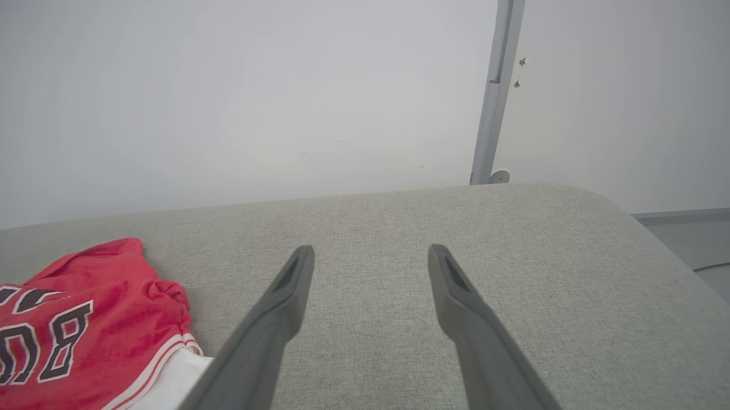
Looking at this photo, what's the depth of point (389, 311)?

About 24.8 cm.

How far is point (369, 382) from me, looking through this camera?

About 20.6 cm.

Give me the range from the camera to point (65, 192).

About 55.3 cm.

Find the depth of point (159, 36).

About 41.4 cm.

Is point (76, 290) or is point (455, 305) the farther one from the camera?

Point (76, 290).

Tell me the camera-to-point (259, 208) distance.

About 39.6 cm.

